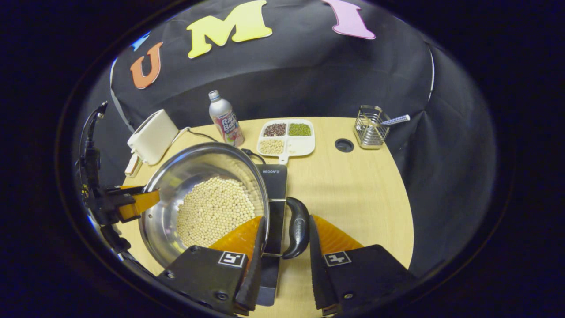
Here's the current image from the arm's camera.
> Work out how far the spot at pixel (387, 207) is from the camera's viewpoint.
About 22.7 centimetres.
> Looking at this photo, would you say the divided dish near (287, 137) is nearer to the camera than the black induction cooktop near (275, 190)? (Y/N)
N
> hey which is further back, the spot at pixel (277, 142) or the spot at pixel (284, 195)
The spot at pixel (277, 142) is deeper.
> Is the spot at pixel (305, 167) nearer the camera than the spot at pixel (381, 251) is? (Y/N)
N
